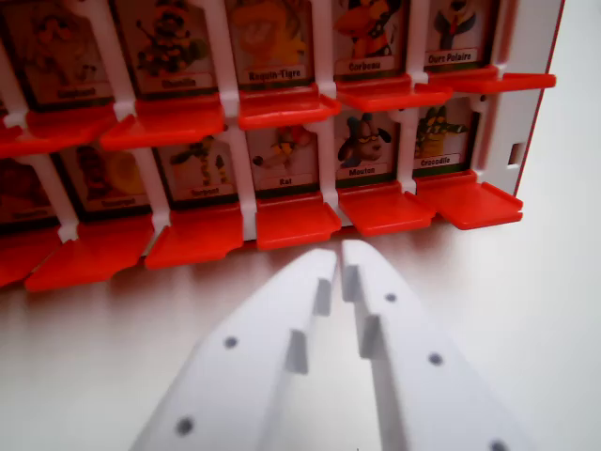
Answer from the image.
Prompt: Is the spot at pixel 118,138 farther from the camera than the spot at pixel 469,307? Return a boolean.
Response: False

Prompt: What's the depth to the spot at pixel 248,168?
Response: 116 mm.

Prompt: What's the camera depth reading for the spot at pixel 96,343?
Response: 119 mm.

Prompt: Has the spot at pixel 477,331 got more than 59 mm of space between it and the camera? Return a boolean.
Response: True

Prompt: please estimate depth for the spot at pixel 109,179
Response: 115 mm.

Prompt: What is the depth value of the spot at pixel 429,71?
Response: 117 mm.

